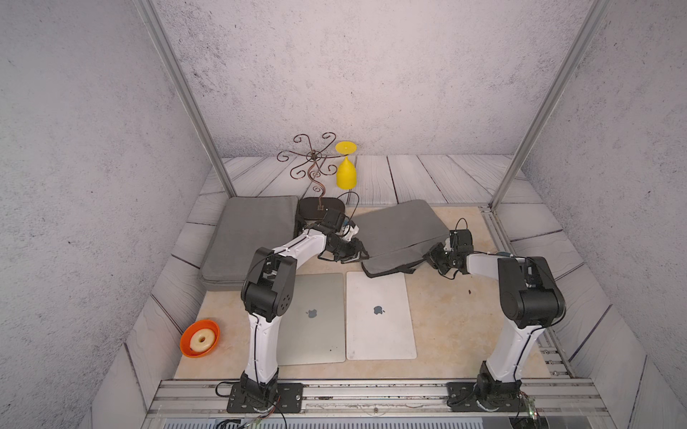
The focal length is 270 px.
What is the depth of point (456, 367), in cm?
80.1
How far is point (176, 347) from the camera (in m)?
0.783
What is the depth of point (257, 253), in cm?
57.3
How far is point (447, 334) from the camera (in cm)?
86.3
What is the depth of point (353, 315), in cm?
89.0
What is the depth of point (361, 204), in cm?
128.0
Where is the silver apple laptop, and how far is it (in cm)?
(325, 318), 88.6 cm
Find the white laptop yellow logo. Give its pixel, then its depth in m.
(379, 325), 0.870 m
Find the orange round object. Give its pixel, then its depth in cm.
(199, 337), 82.0 cm
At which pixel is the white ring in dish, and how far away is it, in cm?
(198, 346), 80.9 cm
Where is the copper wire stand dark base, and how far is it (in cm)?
(319, 208), 118.8 cm
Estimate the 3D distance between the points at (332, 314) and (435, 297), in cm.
36.3
